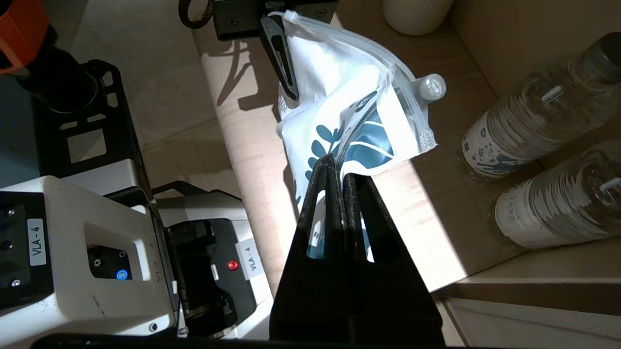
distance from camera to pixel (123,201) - 539 millimetres
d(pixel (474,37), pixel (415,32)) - 78 millimetres
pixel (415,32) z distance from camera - 445 millimetres
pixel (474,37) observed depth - 425 millimetres
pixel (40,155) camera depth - 554 millimetres
